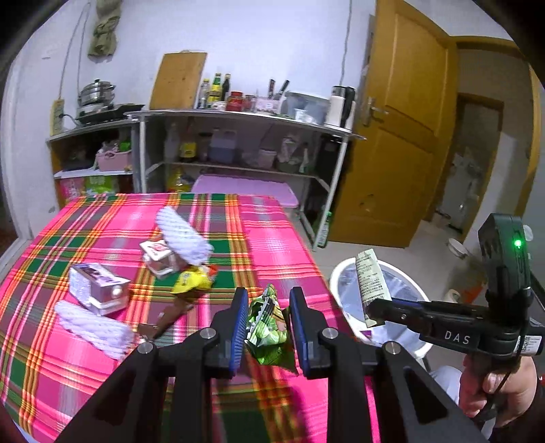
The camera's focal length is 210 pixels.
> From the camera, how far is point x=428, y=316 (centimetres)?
approx. 11.1 centimetres
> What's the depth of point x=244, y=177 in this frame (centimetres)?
approx. 124.2 centimetres
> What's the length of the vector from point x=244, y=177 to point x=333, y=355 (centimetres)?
approx. 126.3 centimetres
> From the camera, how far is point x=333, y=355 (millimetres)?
approx. 62 millimetres
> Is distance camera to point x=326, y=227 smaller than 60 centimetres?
nope
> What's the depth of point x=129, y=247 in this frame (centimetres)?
approx. 29.0 centimetres
